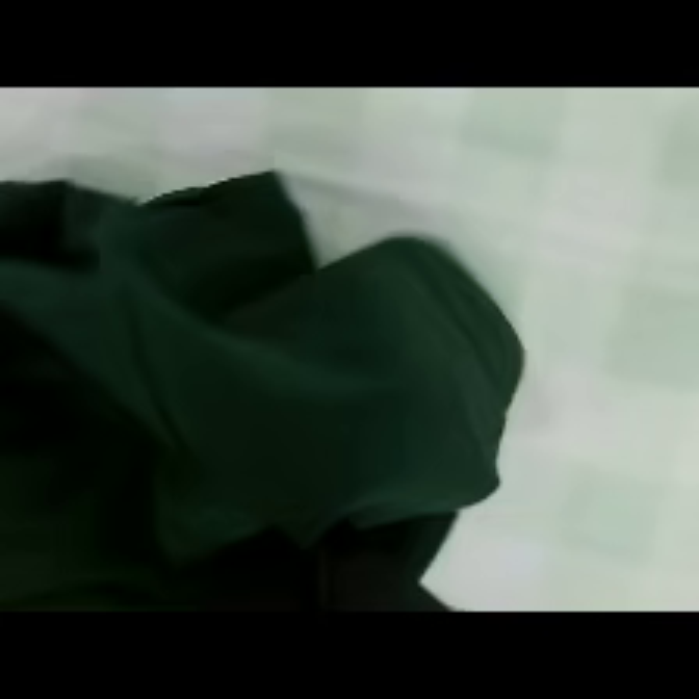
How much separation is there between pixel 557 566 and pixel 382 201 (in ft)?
0.588

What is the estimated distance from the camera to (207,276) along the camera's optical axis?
0.282 meters

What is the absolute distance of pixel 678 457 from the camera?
0.308 meters

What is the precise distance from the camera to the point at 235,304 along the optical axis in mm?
285

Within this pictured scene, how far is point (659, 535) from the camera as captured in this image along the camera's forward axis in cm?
31.4

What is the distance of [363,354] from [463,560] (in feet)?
0.373

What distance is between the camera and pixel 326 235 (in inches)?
12.05

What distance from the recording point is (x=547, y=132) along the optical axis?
0.971ft

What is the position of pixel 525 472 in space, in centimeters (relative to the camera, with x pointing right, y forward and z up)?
(9.8, 31.5, -3.7)

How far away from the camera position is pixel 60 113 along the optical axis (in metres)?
0.305

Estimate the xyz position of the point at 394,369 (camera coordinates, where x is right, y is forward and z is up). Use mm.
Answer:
(36, 279, 7)

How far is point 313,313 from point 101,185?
0.110 metres

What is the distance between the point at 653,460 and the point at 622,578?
5.5cm

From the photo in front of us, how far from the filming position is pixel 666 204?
29.3cm

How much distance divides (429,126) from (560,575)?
0.671 feet

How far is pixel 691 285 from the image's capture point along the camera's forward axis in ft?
0.974

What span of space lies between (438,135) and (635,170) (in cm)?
8.1

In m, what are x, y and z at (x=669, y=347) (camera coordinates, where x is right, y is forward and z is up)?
(0.154, 0.302, 0.017)
